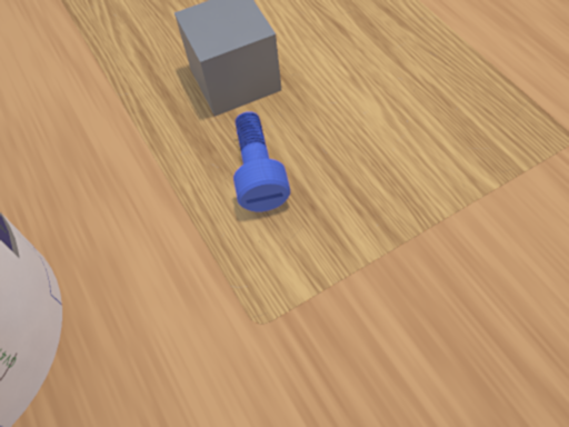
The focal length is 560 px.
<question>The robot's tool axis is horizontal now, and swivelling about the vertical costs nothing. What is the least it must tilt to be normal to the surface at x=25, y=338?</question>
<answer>Approximately 0°</answer>
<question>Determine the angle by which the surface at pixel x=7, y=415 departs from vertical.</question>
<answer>Approximately 0°</answer>
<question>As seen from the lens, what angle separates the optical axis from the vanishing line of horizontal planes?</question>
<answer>Approximately 59°</answer>
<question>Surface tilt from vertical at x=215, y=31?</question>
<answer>Approximately 90°</answer>
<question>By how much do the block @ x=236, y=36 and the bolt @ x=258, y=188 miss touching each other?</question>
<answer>Approximately 0.9 inches</answer>
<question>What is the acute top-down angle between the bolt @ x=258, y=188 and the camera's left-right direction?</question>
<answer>Approximately 78°</answer>
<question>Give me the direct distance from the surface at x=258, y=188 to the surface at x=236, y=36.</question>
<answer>Approximately 3.8 inches</answer>
